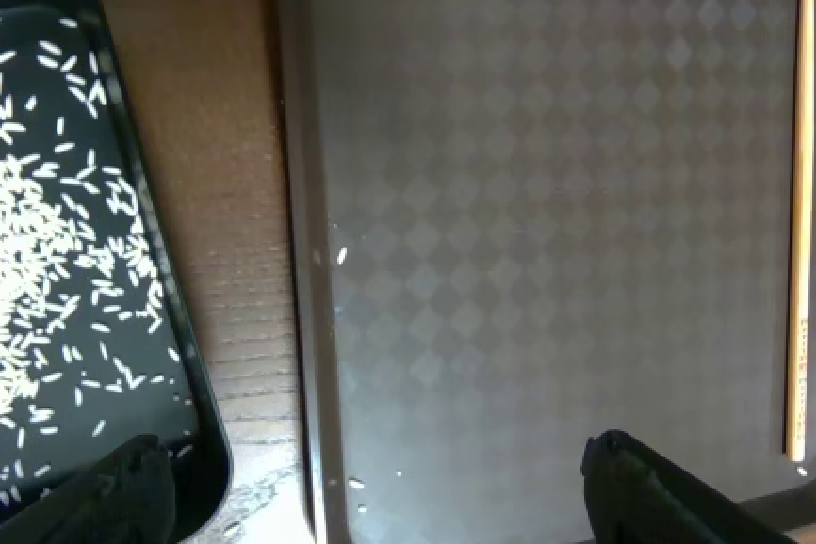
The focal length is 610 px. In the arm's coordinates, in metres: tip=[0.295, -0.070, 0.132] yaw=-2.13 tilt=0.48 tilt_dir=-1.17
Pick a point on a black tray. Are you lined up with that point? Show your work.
Black tray: at (539, 68)
Spot straight below the gripper: (263, 311)
Offset right in the image ≈ 0.112 m
Offset up in the image ≈ 0.096 m
Image right, in the arm's axes = (cos(yaw), sin(yaw)) = (cos(-2.13), sin(-2.13)) = (-0.531, -0.848)
Image up, in the arm's axes = (-sin(yaw), cos(yaw)) = (0.848, -0.531)
Move = offset right × image right + offset up × image up = 0.112 × (-0.531, -0.848) + 0.096 × (0.848, -0.531) = (0.022, -0.146) m
Goal = tip + move = (0.295, -0.070) + (0.022, -0.146) = (0.317, -0.216) m
Distance to move = √(0.022² + (-0.146)²) = 0.148 m
Lined up (within 0.02 m)? 0.148 ≥ 0.02, so no
